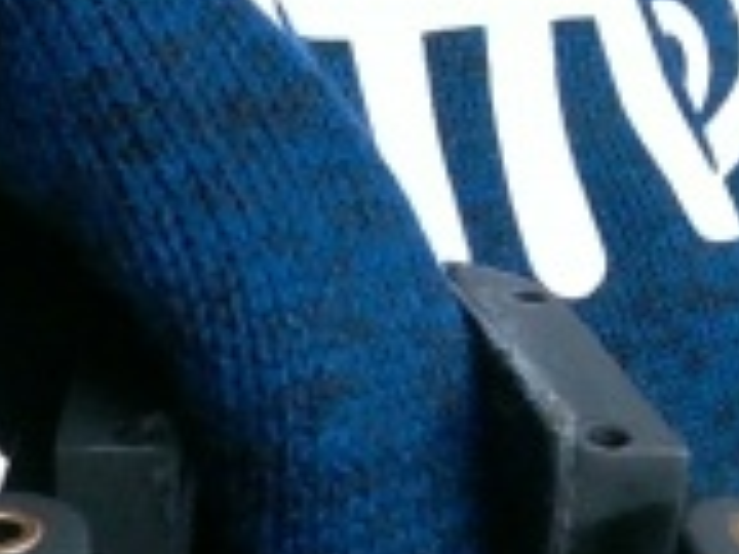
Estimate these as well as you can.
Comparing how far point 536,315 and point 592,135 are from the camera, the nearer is point 536,315.
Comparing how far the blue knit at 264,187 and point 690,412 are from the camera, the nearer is the blue knit at 264,187.
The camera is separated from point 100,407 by 79 millimeters.
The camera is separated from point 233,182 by 79 millimeters.
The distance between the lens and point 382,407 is 82 millimeters.
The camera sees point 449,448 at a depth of 85 millimeters.
